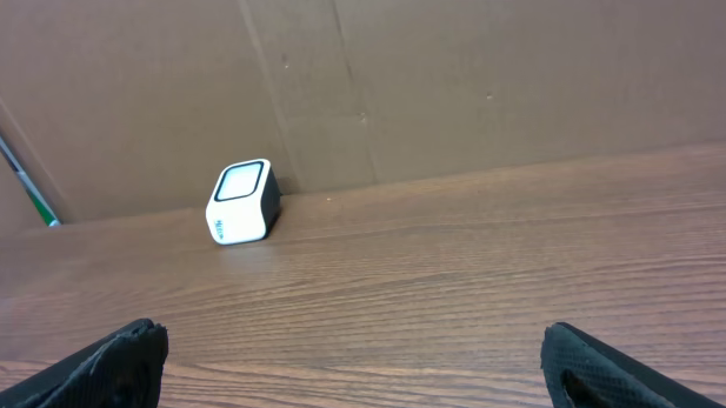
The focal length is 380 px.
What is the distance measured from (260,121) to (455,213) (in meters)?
0.370

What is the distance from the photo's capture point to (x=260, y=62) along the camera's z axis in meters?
0.605

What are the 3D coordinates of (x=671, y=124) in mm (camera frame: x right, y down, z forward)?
(421, -109, 517)

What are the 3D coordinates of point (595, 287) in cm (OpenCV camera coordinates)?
(20.5, 7.3, 33.4)

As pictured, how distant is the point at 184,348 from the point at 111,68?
22.04 inches

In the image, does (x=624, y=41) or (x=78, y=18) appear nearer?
(x=624, y=41)

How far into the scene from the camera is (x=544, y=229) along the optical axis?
0.428 meters

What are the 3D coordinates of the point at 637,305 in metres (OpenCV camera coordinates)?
(0.222, 0.082, 0.308)

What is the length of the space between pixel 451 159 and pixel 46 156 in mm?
883

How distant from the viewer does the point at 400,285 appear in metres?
0.402

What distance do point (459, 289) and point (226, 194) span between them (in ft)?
1.238

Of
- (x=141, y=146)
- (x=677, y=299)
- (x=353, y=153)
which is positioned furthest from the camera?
(x=141, y=146)

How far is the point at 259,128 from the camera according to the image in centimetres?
66.5

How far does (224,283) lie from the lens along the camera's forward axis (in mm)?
484

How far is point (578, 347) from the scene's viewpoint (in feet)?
0.264

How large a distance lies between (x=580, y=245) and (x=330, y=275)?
27.1cm

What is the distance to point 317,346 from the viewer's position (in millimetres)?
352

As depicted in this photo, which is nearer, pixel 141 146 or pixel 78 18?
pixel 78 18

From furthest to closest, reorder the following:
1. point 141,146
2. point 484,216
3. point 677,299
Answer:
point 141,146 > point 484,216 > point 677,299

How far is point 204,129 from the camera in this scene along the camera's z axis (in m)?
0.694

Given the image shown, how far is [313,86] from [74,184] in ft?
2.133

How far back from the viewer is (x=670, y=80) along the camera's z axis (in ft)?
1.619

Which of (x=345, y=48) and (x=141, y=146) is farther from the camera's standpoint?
(x=141, y=146)
